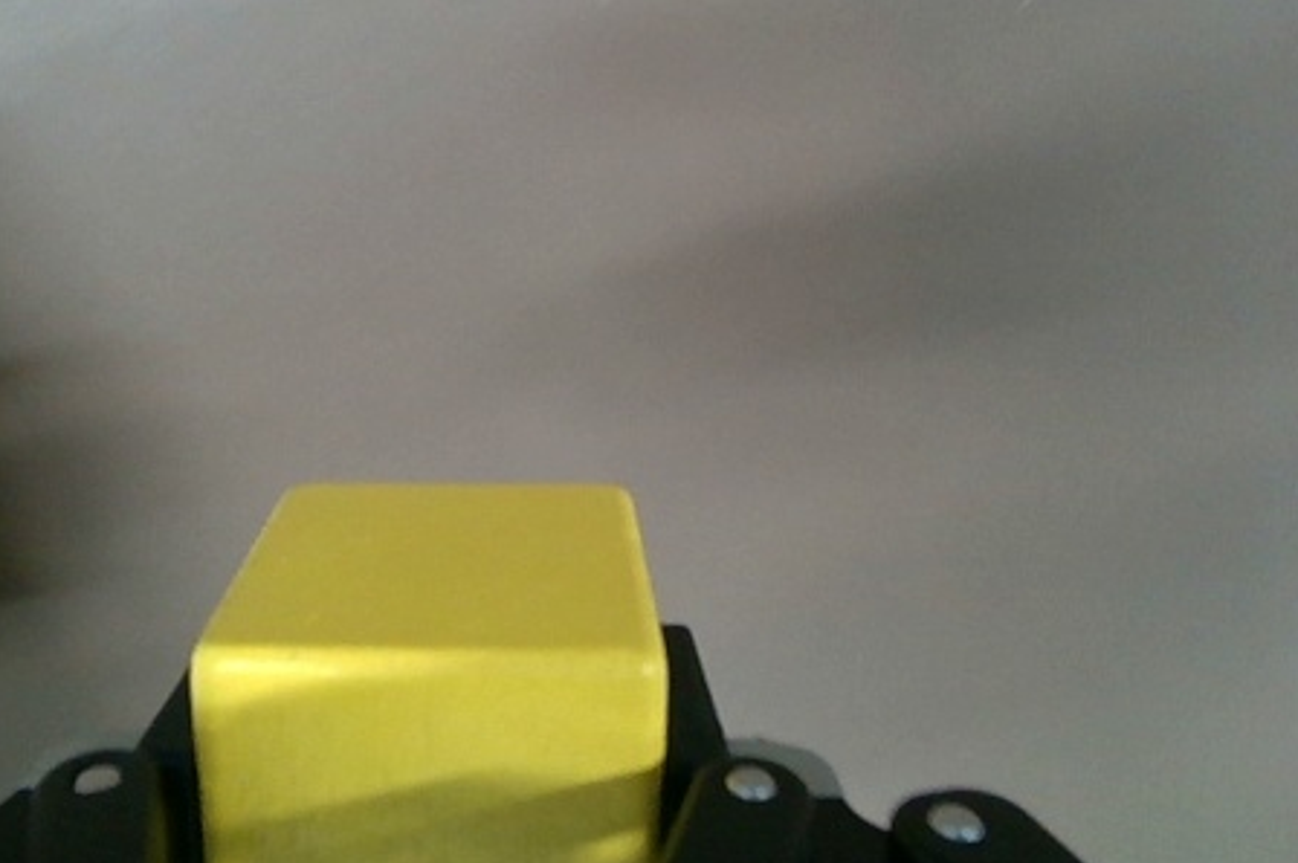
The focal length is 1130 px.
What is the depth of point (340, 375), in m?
0.39
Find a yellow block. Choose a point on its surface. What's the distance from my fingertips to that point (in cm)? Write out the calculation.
Where the fingertips would meet: pixel (460, 687), depth ≈ 16.4 cm
Yellow block: pixel (433, 682), depth ≈ 11.5 cm
Forward = object depth - fingertip depth = 11.5 - 16.4 = -4.9 cm
Right of the fingertips ≈ 0.0 cm
Down from the fingertips ≈ -1.8 cm
Straight-line distance = √(forward² + right² + down²) = √((-4.9)² + 0.0² + (-1.8)²) = 5.2 cm
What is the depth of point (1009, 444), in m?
0.39
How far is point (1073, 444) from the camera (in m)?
0.39
